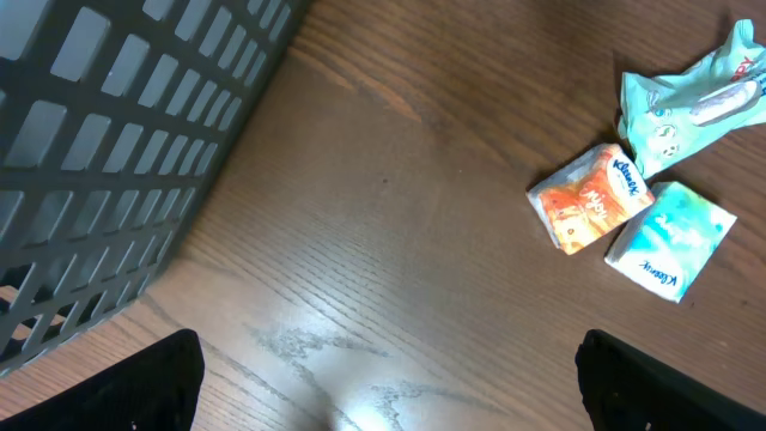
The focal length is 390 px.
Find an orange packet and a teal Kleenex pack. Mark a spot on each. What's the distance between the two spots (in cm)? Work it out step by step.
Orange packet: pixel (591, 196), depth ≈ 27.1 cm
Teal Kleenex pack: pixel (668, 240), depth ≈ 27.2 cm
Offset across the image ≈ 6.3 cm
Depth offset = 27.2 - 27.1 = 0.1 cm
Straight-line distance = sqrt(offset across the image^2 + depth offset^2) = sqrt(6.3^2 + 0.1^2) = 6.3 cm
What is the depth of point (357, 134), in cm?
31.5
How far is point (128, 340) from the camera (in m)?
0.332
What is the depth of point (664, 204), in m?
0.275
